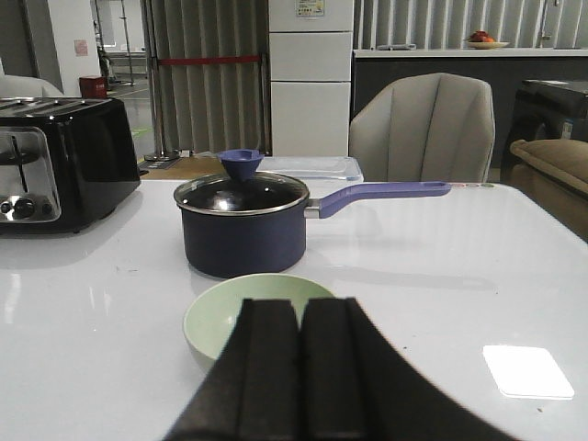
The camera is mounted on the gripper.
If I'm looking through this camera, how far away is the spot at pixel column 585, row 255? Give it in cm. Approximately 60.5 centimetres.
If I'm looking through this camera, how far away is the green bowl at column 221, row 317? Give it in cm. Approximately 42.1 centimetres.
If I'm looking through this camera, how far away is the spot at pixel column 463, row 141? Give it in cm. Approximately 144.9 centimetres.
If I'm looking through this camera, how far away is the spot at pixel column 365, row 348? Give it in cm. Approximately 9.2 centimetres.
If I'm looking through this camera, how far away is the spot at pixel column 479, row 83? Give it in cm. Approximately 144.4 centimetres.
